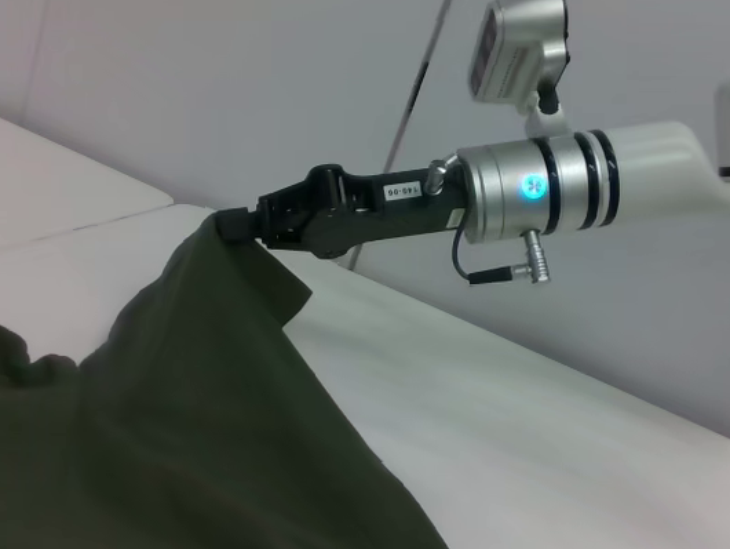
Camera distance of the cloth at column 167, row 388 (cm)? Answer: 44.1 centimeters
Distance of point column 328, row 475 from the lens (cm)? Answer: 41.6 centimeters
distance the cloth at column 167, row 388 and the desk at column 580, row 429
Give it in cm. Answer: 33.6 centimeters
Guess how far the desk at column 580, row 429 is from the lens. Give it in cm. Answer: 63.8 centimeters
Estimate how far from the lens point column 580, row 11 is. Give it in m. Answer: 0.695 meters
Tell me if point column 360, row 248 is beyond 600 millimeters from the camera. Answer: Yes
